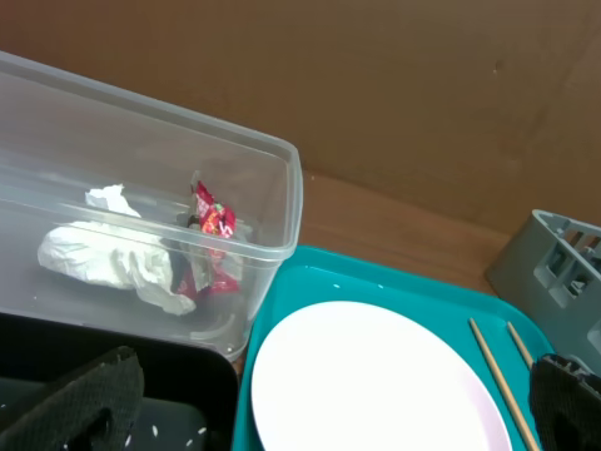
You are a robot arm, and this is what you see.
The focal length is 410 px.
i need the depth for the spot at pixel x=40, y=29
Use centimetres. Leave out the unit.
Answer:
54.6
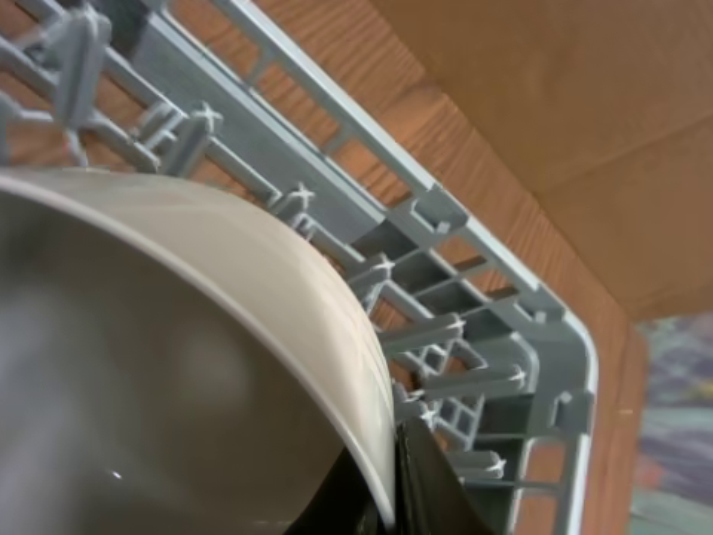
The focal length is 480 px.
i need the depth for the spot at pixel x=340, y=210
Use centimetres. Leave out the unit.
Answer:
29.1
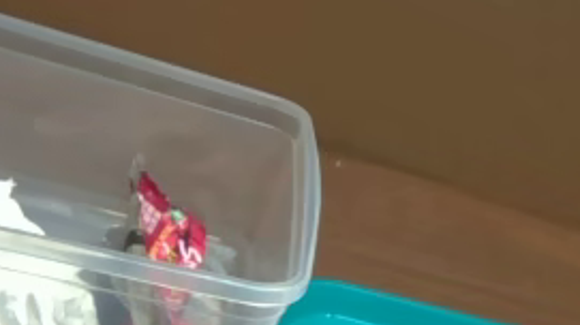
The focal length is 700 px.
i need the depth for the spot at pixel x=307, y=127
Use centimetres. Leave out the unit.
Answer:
36.4
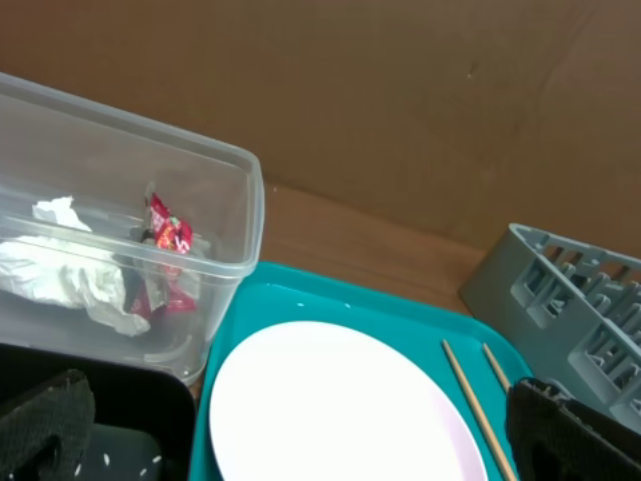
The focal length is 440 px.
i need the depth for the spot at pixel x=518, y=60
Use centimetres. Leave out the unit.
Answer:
55.2
